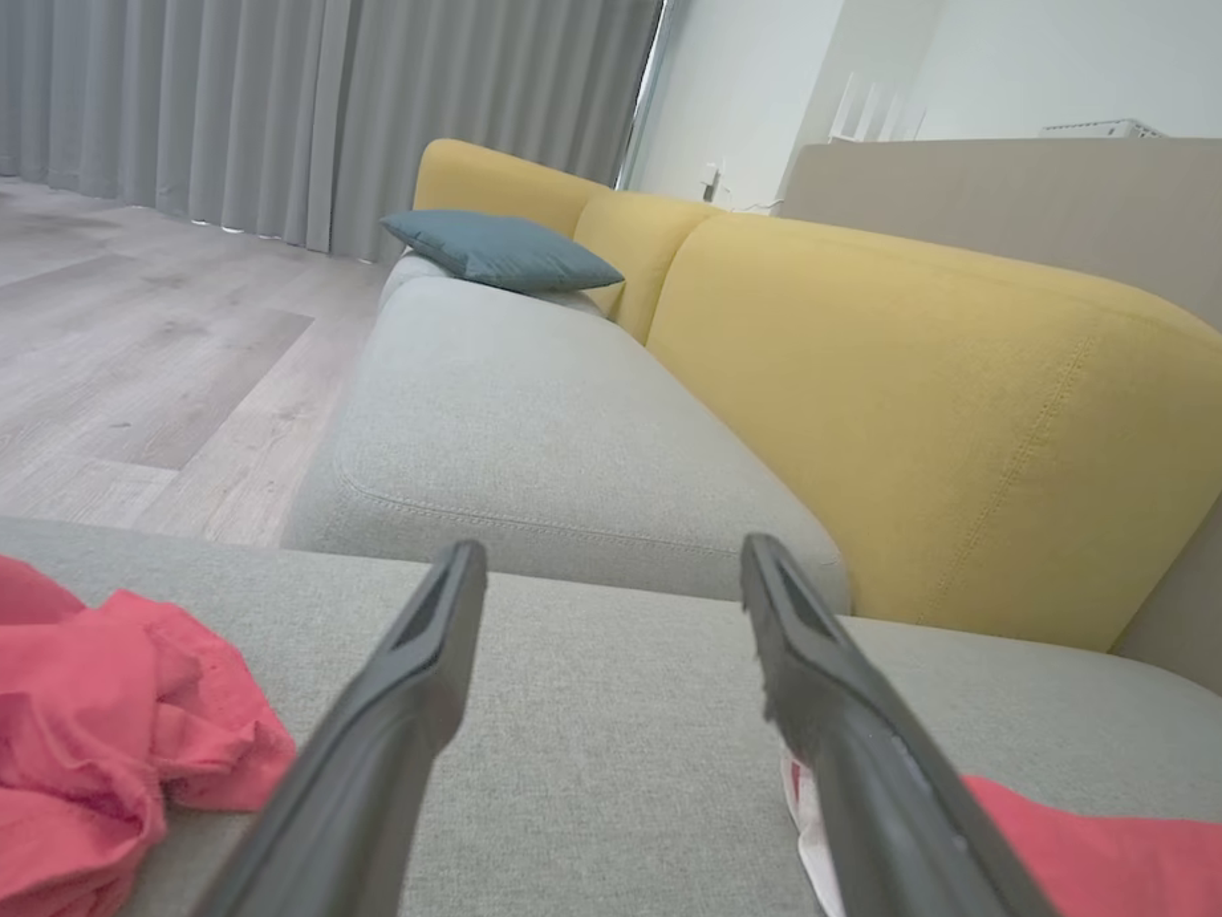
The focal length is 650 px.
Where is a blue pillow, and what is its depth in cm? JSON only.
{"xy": [499, 251], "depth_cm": 154.2}
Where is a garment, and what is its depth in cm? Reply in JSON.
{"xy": [9, 709], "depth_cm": 16.5}
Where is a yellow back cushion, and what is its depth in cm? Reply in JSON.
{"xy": [983, 401], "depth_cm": 62.7}
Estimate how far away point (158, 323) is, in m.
1.704
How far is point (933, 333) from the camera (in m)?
0.711
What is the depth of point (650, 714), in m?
0.315
